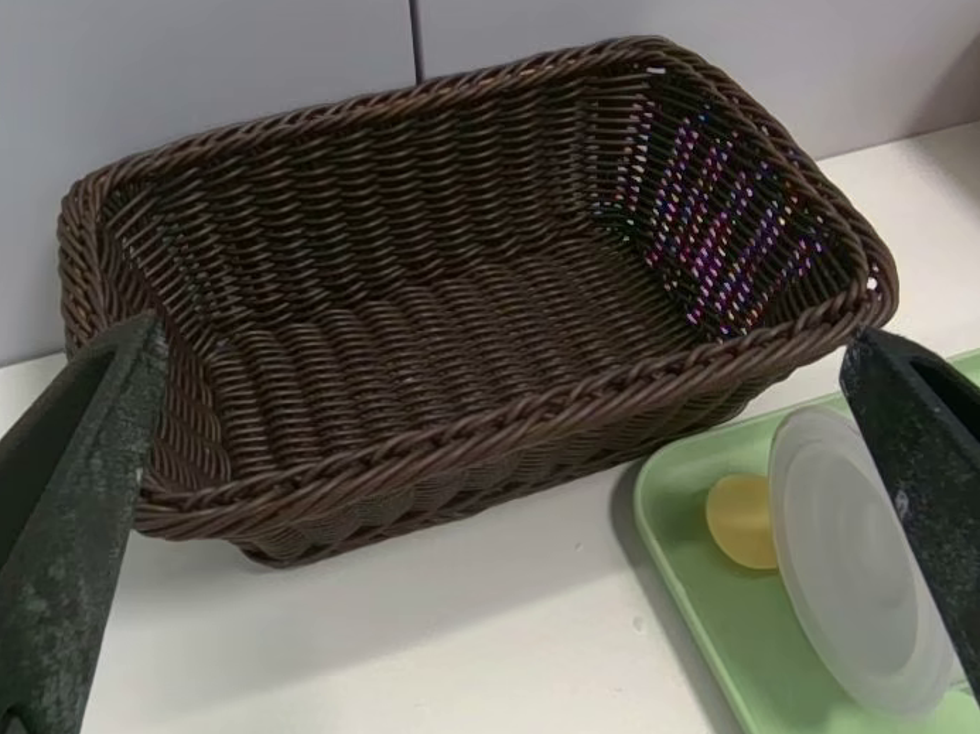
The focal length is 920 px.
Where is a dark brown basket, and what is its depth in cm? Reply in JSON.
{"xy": [490, 269], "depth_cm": 47.5}
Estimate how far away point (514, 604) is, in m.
0.364
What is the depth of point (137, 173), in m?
0.394
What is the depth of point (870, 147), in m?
0.542
